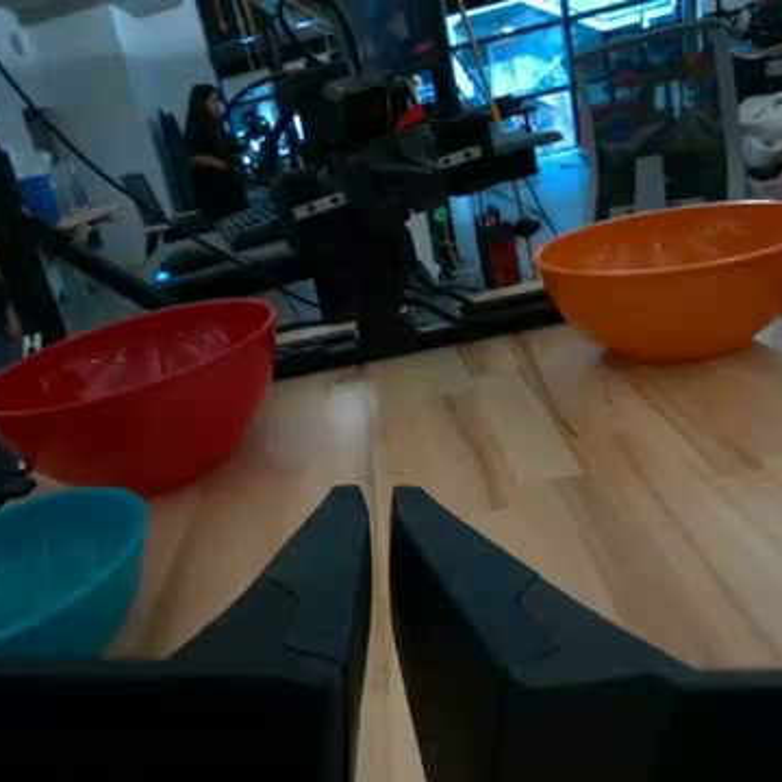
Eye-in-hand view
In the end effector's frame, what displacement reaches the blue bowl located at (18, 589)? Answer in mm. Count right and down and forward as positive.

(-185, 206, 263)

